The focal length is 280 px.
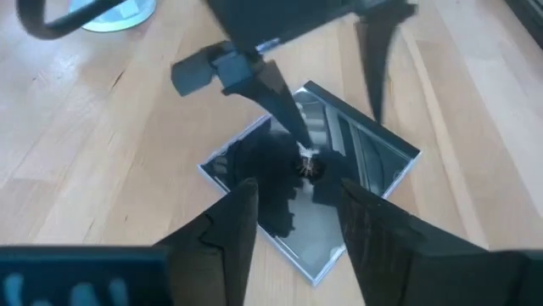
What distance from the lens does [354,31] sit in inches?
13.67

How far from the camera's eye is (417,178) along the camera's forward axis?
0.753 ft

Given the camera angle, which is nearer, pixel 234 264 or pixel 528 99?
pixel 234 264

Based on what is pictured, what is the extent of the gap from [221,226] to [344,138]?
0.197m

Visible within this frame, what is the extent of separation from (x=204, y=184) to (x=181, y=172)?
2.2 centimetres

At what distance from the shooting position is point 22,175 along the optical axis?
22.4 centimetres

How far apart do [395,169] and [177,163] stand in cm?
18.3

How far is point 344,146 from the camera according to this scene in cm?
24.1

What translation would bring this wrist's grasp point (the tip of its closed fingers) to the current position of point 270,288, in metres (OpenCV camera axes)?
(-0.012, 0.070, 0.070)

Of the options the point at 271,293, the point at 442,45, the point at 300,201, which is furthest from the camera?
the point at 442,45

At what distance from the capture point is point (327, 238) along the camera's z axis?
7.84 inches

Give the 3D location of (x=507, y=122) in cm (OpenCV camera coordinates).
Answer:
(23.2, -3.1, 26.7)

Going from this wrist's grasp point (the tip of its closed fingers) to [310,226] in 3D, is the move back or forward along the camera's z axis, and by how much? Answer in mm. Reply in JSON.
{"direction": "forward", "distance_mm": 94}

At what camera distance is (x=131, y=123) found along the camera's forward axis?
258mm

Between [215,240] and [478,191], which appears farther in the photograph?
[478,191]

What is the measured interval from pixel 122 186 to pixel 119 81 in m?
0.133

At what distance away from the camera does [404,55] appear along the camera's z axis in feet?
1.056

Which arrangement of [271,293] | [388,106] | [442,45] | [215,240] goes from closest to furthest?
1. [215,240]
2. [271,293]
3. [388,106]
4. [442,45]

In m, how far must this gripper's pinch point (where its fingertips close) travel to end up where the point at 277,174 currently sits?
0.117

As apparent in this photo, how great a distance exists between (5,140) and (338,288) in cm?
30.7

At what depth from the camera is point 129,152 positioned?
0.239 metres

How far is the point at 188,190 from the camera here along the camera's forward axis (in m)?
0.219

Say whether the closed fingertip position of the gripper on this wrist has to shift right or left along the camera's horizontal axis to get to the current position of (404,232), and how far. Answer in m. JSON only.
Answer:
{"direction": "right", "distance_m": 0.021}

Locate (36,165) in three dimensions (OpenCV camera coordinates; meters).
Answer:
(-0.200, 0.010, 0.230)

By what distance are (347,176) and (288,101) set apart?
0.264 feet

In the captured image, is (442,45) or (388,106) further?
(442,45)

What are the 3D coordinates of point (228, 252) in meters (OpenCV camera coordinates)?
(-0.010, 0.024, 0.065)
